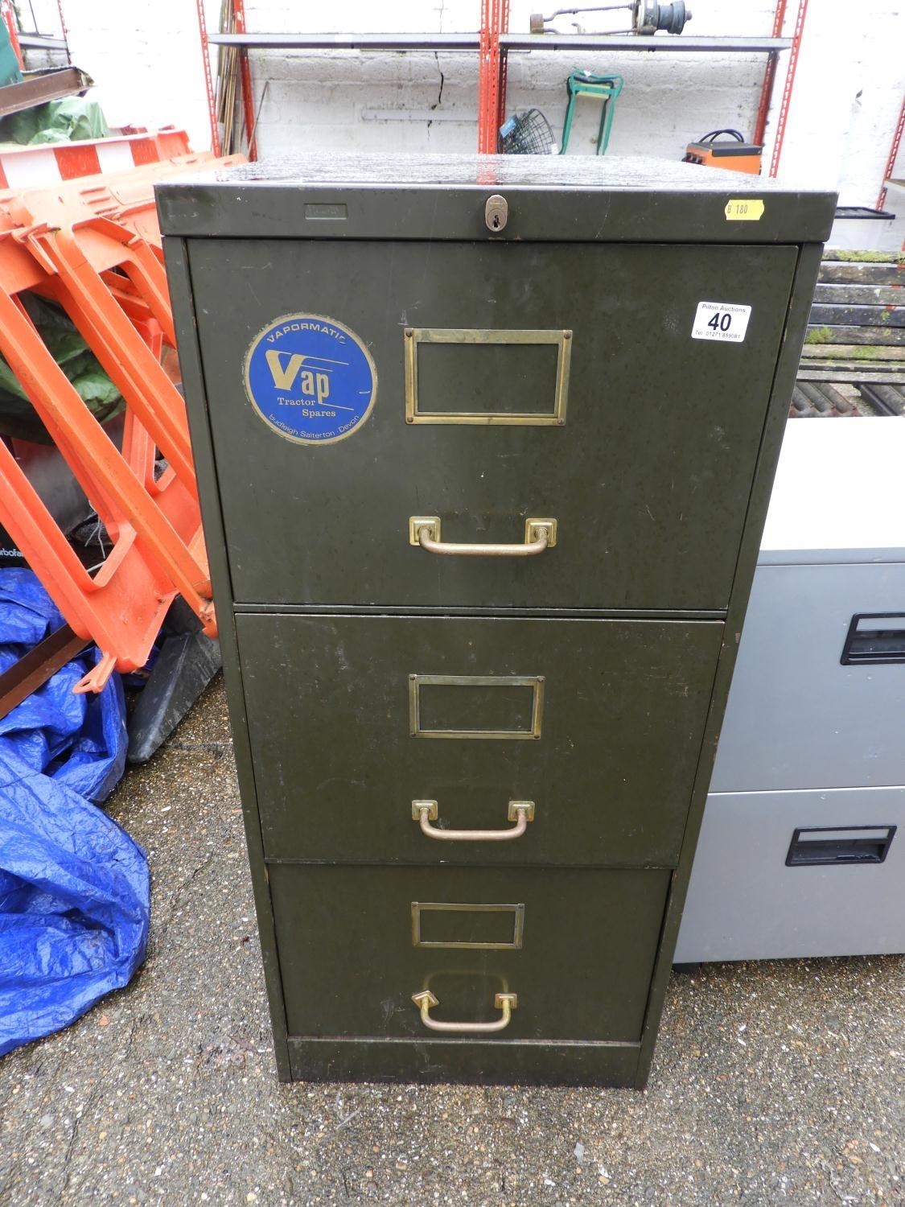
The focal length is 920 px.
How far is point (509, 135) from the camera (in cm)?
352.7
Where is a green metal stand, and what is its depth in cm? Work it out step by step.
Position in the image: (598, 93)
Endpoints: (596, 76), (598, 154)
Apparent size = √((598 − 596)² + (154 − 76)²) = 78 px
Real size ≈ 29.4 cm
Depth = focal length × real size / apparent size = 920 × 29.4 / 78 = 346.8 cm
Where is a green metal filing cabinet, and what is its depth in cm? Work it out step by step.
Position in the image: (484, 576)
Endpoints: (455, 1076), (499, 163)
Apparent size = √((499 − 455)² + (1076 − 163)²) = 914 px
Real size ≈ 88.1 cm
Depth = focal length × real size / apparent size = 920 × 88.1 / 914 = 88.7 cm
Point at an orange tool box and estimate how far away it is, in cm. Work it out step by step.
Position in the image: (726, 152)
Endpoints: (685, 147), (759, 157)
Apparent size = √((759 − 685)² + (157 − 147)²) = 75 px
Real size ≈ 26.7 cm
Depth = focal length × real size / apparent size = 920 × 26.7 / 75 = 327.5 cm
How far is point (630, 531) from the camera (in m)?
0.874
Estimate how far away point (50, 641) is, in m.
1.759
